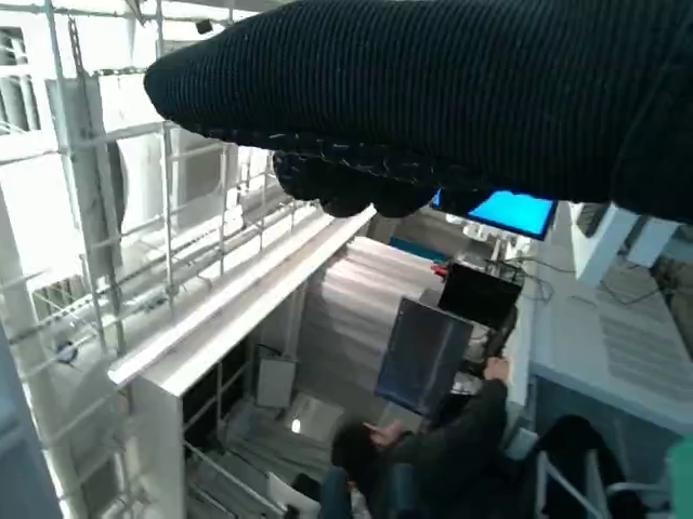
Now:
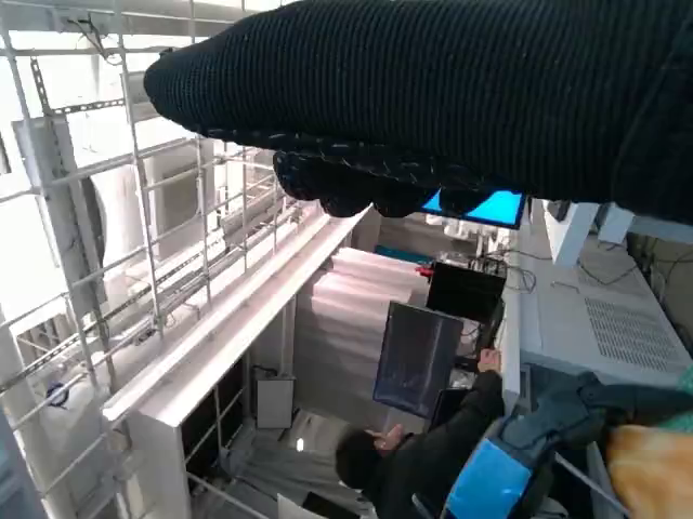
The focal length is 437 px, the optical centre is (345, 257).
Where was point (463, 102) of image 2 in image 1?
on the gripper
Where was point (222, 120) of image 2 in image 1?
on the gripper
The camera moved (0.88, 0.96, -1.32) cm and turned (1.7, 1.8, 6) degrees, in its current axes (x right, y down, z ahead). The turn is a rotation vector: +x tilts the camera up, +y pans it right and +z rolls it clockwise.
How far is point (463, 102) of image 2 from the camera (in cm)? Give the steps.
Same point in image 1: it moves with the camera, so can't triangulate
Depth by eye ≈ 6.7 cm
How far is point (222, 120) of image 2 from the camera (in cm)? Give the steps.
Same point in image 1: it moves with the camera, so can't triangulate
Depth by eye ≈ 8.3 cm
